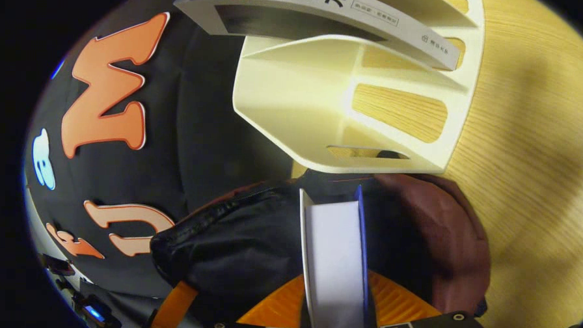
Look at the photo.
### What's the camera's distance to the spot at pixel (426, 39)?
4.4 inches

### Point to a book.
(336, 284)

